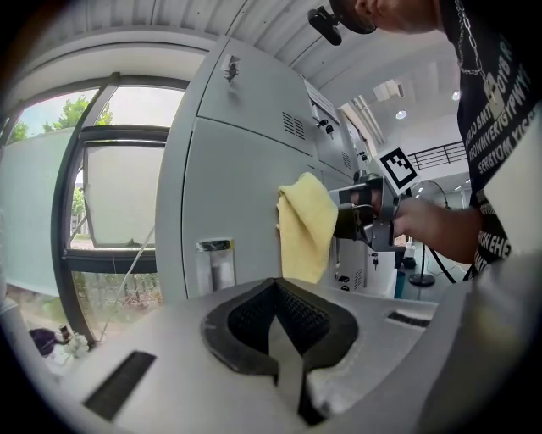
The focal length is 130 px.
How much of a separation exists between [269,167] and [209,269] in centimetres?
17.7

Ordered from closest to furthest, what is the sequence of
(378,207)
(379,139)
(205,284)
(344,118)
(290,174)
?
(205,284)
(378,207)
(290,174)
(344,118)
(379,139)

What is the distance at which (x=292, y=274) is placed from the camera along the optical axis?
183mm

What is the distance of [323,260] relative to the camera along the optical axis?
158 millimetres

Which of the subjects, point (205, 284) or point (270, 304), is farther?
point (205, 284)

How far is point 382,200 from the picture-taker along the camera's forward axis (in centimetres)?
14.3

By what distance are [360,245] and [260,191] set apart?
1.459 feet

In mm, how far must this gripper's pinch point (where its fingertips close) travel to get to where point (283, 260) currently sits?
79

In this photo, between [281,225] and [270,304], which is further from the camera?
[281,225]

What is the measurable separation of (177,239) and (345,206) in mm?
222

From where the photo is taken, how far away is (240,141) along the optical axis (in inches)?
7.25

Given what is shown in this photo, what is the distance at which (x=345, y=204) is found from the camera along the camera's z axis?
0.169m

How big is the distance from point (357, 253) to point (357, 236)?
0.258 metres

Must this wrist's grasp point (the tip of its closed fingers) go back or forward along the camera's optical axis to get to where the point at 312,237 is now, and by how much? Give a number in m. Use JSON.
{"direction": "forward", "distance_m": 0.047}

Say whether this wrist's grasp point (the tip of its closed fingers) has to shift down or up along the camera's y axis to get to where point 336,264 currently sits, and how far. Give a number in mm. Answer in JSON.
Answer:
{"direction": "down", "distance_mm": 74}

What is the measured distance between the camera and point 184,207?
0.127 meters

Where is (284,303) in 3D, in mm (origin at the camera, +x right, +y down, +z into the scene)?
(10, 67, 86)

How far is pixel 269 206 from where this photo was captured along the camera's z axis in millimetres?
198

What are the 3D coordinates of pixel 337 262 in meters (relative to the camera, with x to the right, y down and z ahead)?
(0.175, 0.124, 0.310)

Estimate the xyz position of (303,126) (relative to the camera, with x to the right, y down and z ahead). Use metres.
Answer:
(0.085, -0.242, 0.300)

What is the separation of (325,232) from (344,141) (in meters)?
0.538

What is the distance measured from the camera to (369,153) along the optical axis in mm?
4283

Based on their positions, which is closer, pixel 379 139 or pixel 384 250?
pixel 384 250

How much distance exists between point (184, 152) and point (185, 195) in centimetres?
6.2

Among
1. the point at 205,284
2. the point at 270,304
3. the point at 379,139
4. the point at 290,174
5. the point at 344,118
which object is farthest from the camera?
the point at 379,139

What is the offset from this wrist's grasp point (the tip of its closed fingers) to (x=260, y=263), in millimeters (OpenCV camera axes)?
(-24, 13, 63)

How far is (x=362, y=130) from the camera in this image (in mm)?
4049
